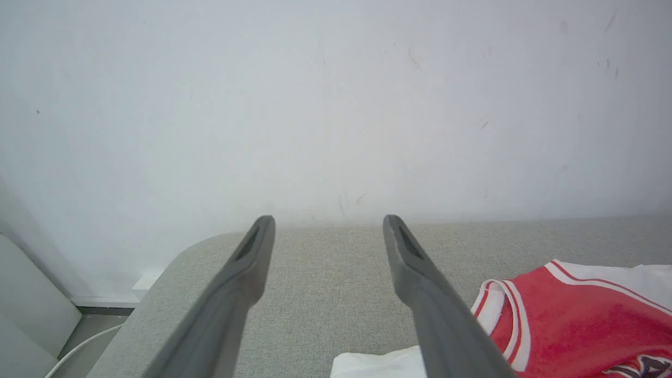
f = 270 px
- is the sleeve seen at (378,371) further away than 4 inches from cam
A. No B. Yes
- B.
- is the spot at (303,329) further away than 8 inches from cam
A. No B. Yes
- B.
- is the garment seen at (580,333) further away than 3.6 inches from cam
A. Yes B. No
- A.
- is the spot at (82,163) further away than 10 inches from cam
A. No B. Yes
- B.
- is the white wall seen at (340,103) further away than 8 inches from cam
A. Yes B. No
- A.
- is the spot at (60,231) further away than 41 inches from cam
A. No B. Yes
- A.
